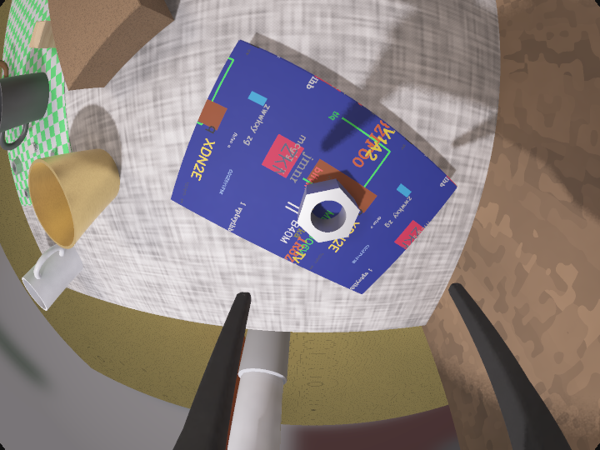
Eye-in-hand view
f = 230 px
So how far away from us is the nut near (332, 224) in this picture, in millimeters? approx. 172 millimetres
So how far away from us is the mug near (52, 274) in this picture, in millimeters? approx. 196 millimetres
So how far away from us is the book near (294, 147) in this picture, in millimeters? approx. 155 millimetres
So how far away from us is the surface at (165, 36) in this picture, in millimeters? approx. 128 millimetres
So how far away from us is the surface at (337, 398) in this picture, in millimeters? approx. 2093 millimetres
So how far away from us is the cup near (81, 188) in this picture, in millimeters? approx. 132 millimetres
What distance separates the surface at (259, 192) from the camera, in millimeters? approx. 173 millimetres
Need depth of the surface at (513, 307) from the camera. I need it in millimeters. approx. 132 millimetres
